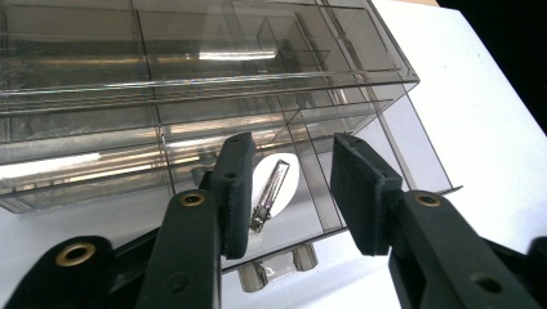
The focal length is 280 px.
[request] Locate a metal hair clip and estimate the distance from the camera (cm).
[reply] [271, 193], 14 centimetres
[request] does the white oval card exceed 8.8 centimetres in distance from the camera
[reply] yes
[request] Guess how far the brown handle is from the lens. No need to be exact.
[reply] I don't see the brown handle anywhere in the frame.
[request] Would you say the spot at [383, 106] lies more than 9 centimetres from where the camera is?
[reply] yes
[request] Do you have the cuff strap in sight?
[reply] no
